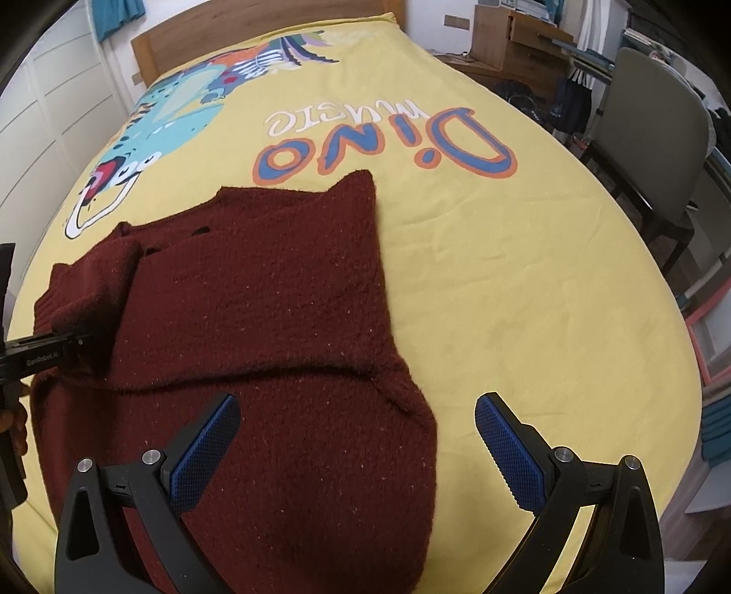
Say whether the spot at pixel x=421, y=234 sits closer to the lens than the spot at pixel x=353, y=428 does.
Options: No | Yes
No
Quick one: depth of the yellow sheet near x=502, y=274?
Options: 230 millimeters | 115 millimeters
230 millimeters
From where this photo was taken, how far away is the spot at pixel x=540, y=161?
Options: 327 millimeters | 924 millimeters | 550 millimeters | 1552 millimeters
327 millimeters
